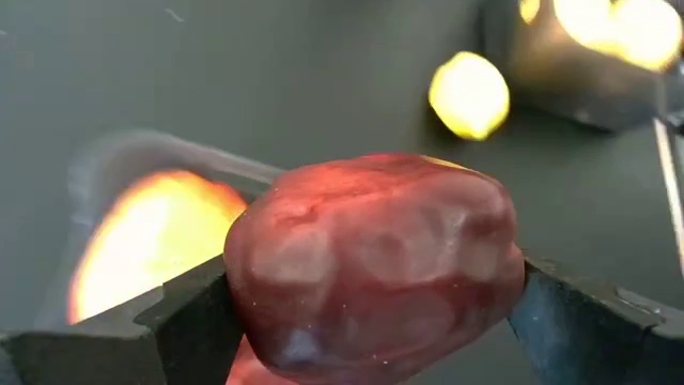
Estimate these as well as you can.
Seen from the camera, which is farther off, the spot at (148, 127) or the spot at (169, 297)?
Looks like the spot at (148, 127).
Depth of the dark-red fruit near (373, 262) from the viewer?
Close to 6.5 cm.
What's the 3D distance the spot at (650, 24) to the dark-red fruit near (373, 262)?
It comes to 37.1 cm.
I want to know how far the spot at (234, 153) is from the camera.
I'd say 23.2 cm.
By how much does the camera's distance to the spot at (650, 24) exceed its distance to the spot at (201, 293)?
Depth difference is 21.6 cm.
